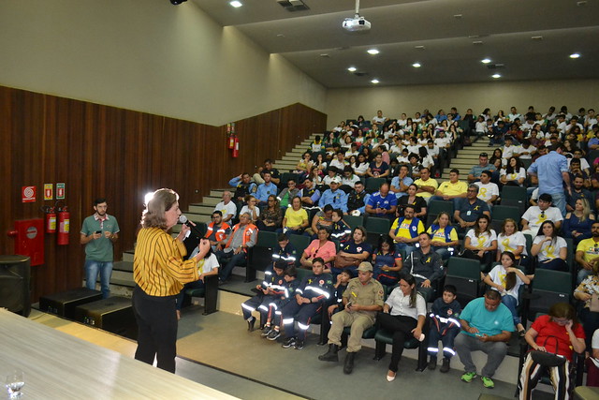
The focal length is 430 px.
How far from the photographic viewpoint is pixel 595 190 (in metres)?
7.09

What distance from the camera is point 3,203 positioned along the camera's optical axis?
5410mm

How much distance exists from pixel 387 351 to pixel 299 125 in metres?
10.2

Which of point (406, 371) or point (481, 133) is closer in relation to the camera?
point (406, 371)

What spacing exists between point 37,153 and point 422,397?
5587 mm

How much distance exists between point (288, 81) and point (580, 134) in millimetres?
7977

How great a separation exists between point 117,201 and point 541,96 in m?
13.5

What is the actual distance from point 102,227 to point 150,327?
3.90 metres

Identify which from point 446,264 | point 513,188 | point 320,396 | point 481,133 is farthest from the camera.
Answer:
point 481,133

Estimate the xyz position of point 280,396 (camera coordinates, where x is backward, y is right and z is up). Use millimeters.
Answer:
(-3014, -135, -1384)

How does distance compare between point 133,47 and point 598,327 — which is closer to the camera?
point 598,327

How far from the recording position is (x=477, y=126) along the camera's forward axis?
13.2 meters

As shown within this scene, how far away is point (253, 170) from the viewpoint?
1123 cm

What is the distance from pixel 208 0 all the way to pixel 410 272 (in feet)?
21.9

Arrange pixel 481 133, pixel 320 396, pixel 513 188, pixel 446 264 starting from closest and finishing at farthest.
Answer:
pixel 320 396, pixel 446 264, pixel 513 188, pixel 481 133

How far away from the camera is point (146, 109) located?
769 centimetres

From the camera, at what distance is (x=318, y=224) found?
674 centimetres

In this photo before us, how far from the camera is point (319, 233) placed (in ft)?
19.3

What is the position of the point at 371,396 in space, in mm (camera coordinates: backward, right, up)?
(-3850, 644, -1768)

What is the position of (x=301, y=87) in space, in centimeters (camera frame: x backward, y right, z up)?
(-1434, 8, 376)

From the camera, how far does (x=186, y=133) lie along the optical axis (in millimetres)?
8703

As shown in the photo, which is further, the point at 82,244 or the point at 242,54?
the point at 242,54

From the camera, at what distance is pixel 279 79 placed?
12602 mm
